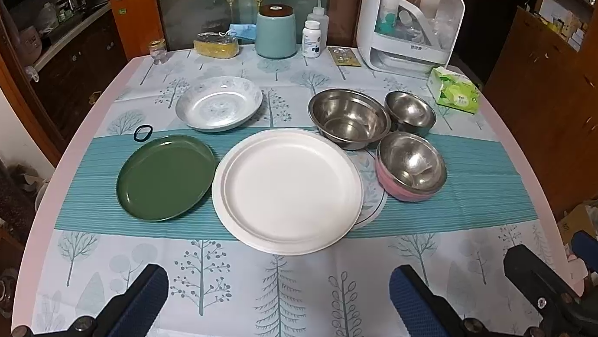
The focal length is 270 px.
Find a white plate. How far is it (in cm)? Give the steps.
Location: (287, 189)
Edges: (215, 173), (361, 210)
Size in the image = sqrt((361 - 215)^2 + (210 - 173)^2) = 151 px
Physical size: about 22.8 cm
Depth = focal length * physical size / size in the image = 270 * 22.8 / 151 = 40.8 cm
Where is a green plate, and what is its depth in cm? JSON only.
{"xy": [166, 180], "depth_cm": 41.1}
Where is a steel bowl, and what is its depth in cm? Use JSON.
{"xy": [411, 163], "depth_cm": 39.2}
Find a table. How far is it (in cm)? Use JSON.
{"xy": [62, 202], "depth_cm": 39.0}
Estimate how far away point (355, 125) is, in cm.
49.0
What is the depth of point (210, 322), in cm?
29.6
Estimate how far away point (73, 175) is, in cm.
42.6
